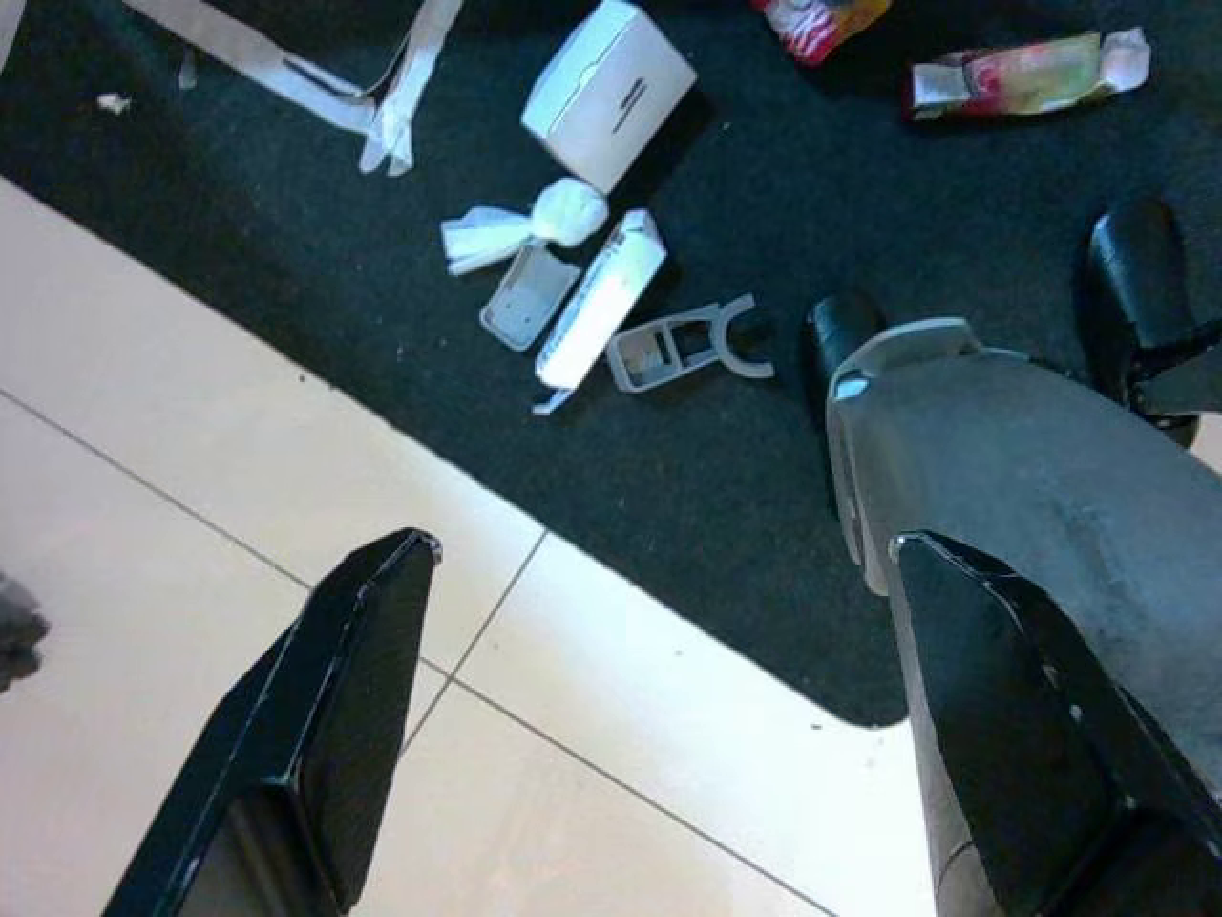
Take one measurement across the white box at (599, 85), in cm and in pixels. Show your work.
Actual size: about 8.9 cm
Edge pixels: (556, 52), (657, 131)
Apparent size = sqrt((657 - 556)^2 + (131 - 52)^2) = 128 px
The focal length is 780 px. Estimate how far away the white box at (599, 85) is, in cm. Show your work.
Distance = focal length * actual size / apparent size = 780 * 8.9 / 128 = 54.2 cm
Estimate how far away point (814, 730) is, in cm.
69.4
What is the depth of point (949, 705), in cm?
9.8
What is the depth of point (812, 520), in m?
0.640
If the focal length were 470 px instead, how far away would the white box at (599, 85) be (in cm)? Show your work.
Distance = focal length * actual size / apparent size = 470 * 8.9 / 128 = 32.7 cm
